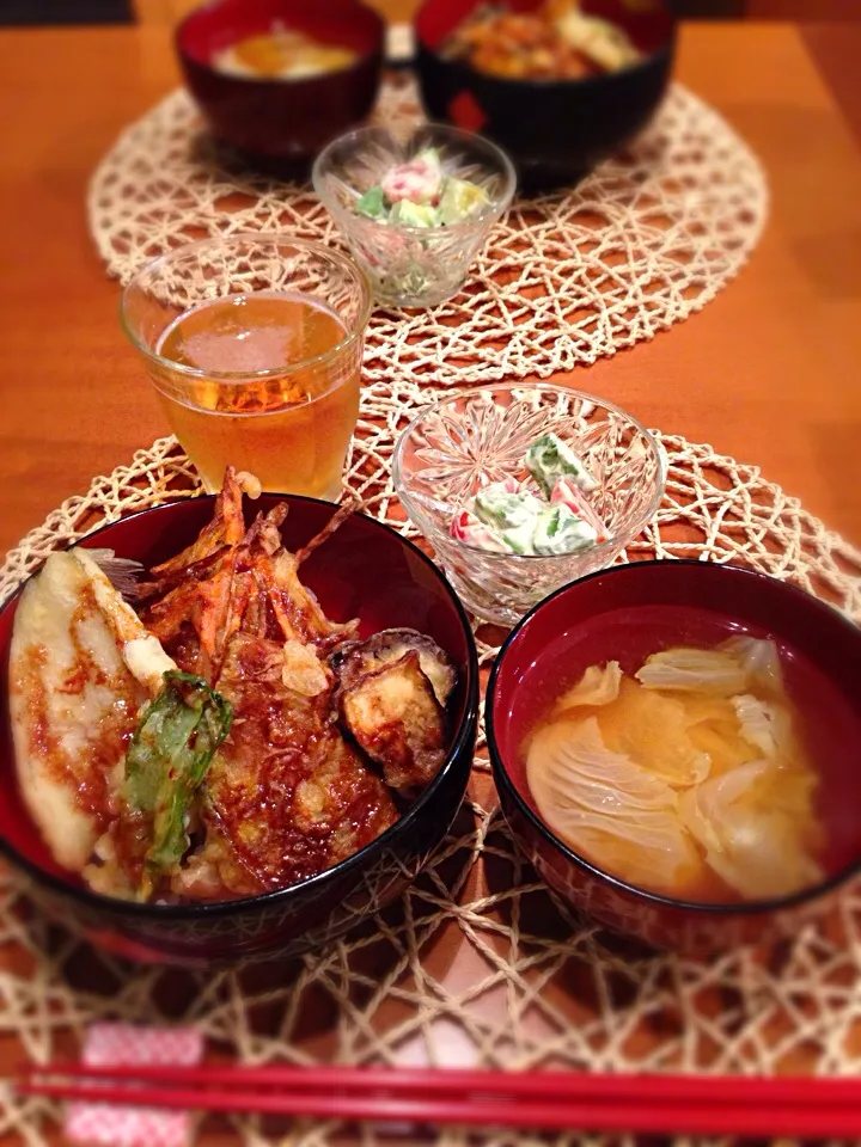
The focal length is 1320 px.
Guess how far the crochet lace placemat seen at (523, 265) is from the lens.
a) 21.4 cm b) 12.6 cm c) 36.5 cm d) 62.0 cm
d
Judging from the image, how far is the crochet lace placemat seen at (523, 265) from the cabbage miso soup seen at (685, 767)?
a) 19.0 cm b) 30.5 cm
b
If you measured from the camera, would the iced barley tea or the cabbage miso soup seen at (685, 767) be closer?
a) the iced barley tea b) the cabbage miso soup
b
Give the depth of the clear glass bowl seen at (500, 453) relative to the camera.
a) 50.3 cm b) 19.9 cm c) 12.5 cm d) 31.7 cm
a
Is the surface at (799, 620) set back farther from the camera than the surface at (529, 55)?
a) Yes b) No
b
